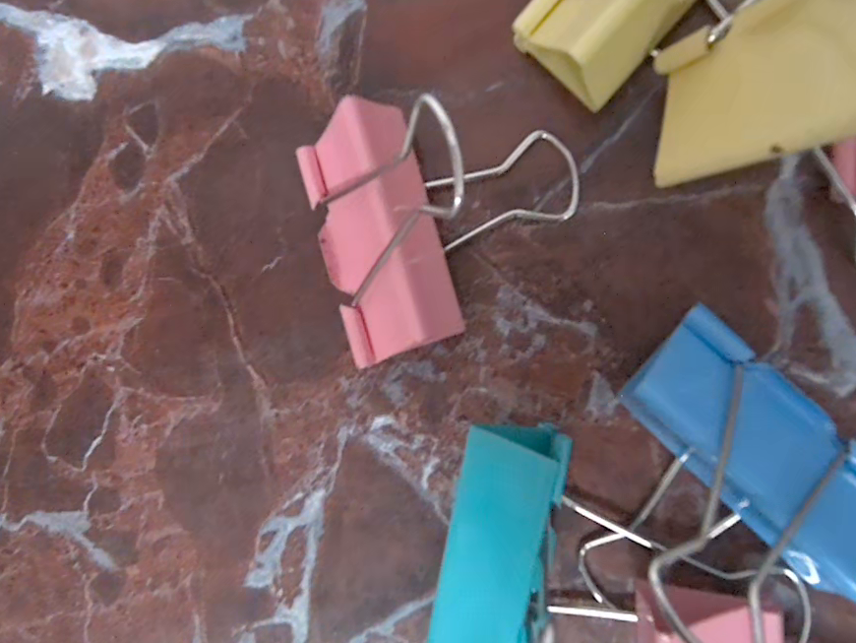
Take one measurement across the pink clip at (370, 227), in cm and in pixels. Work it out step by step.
True size ≈ 2.6 cm
Edges: (320, 242), (427, 211)
Apparent size = √((427 - 320)² + (242 - 211)²) = 111 px
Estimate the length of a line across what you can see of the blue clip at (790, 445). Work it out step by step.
True size ≈ 2.7 cm
Edges: (733, 511), (822, 409)
Apparent size = √((822 - 733)² + (511 - 409)²) = 135 px
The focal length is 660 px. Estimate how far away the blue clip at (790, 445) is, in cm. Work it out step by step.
Distance = focal length · true size / apparent size = 660 · 2.7 / 135 = 13.2 cm
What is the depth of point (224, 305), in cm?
16.8
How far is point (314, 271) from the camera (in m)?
0.162
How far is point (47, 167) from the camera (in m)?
0.182
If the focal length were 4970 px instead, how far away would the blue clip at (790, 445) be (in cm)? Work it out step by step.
Distance = focal length · true size / apparent size = 4970 · 2.7 / 135 = 99.4 cm
